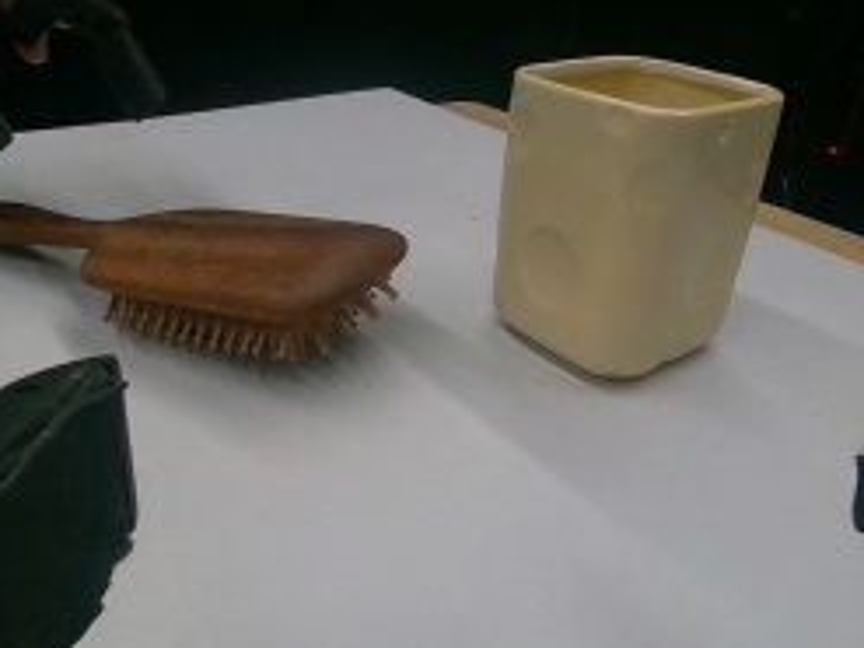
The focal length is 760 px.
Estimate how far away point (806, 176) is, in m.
1.90
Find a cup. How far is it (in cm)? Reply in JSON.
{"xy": [638, 131], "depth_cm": 25.0}
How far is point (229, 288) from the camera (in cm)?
27.3
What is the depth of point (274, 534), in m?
0.23
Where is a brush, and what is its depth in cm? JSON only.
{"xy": [253, 285], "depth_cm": 27.1}
